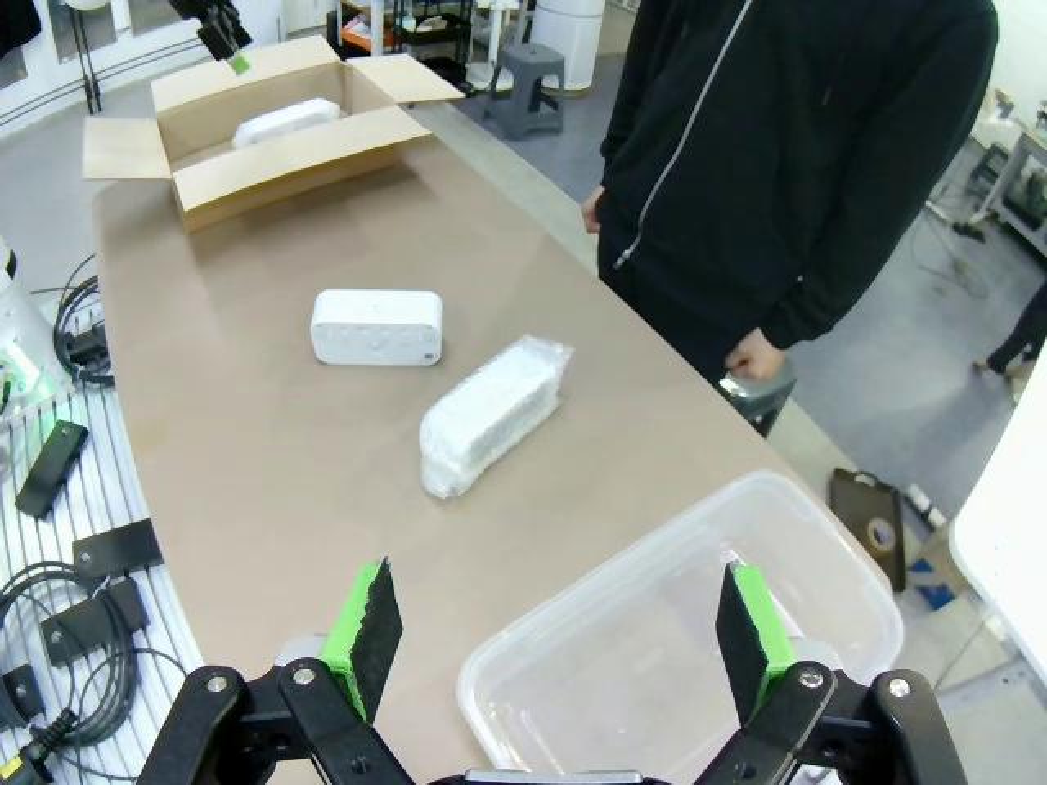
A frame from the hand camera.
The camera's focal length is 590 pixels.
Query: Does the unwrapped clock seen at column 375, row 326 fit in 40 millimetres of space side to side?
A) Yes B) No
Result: B
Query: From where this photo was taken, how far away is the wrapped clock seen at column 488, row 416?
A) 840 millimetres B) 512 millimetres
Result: B
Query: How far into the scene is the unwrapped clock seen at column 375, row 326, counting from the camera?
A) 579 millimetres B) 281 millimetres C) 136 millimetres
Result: A
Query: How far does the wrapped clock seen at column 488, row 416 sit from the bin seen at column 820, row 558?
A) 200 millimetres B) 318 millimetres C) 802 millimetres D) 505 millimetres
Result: B
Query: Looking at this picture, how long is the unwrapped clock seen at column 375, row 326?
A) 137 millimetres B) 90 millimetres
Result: A
